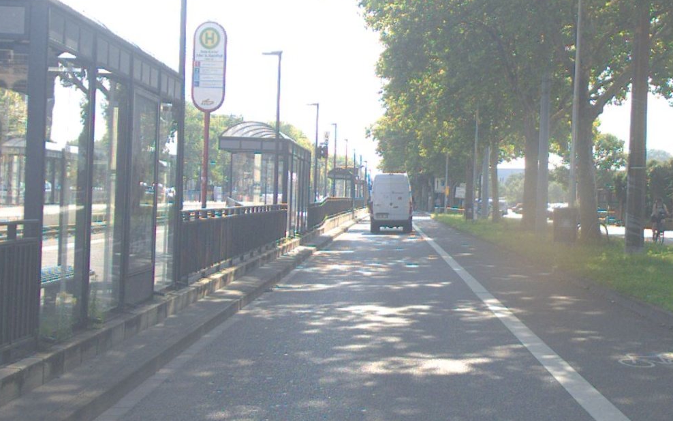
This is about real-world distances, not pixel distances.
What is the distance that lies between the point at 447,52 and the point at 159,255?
28835mm

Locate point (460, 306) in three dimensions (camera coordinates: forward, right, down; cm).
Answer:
(1522, 173, 127)

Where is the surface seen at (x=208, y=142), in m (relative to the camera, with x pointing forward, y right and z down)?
(17.80, -2.05, -1.04)

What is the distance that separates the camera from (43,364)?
8.06 meters

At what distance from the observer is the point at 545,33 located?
40.9 metres

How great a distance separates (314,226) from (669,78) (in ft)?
56.8

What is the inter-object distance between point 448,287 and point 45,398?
11.6 meters

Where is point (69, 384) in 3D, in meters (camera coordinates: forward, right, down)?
(8.17, -1.93, 1.20)

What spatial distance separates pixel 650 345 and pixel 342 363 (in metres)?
3.44

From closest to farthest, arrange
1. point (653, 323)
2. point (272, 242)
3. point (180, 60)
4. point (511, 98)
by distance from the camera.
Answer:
point (653, 323), point (180, 60), point (272, 242), point (511, 98)

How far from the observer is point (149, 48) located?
13.7m

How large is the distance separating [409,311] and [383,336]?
8.46 feet

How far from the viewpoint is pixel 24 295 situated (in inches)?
318

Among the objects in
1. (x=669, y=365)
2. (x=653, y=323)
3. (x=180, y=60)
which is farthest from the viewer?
(x=180, y=60)

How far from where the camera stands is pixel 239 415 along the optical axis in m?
7.70

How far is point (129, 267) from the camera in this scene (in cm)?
1127

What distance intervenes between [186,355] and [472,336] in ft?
10.6

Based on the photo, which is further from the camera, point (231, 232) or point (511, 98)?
point (511, 98)

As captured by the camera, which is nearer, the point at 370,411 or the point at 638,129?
the point at 370,411

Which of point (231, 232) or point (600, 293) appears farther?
point (231, 232)

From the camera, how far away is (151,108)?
12.2m

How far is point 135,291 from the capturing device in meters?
11.6

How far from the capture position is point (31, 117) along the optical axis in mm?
8437
